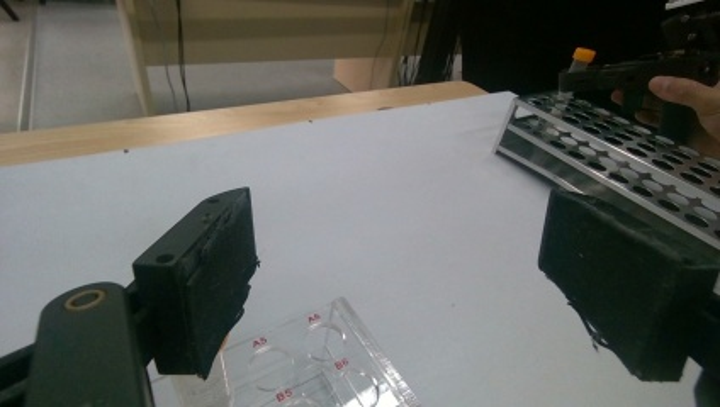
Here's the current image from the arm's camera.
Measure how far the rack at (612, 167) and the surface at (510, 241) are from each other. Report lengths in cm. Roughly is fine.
14
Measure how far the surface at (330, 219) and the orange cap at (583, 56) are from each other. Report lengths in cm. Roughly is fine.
35
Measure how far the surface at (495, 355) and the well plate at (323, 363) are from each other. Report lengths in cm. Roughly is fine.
14
